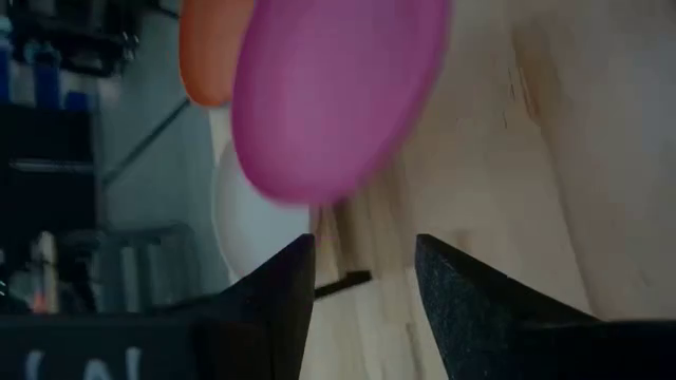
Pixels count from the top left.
Estimate the distance between the camera and the spot at (69, 265). 8.1 ft
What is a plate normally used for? Serving food
From where the camera is, is the spot at (90, 235) the more distant one compared to the plate @ (333, 90)? (Y/N) Y
Find the depth of the spot at (484, 200). 0.8 ft
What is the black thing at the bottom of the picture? Gripper
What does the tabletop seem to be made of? Wood
How much further from the camera does the spot at (86, 63) appear to be than the spot at (148, 278)? 2.4 ft
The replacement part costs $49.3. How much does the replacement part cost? The replacement part costs $49.3.
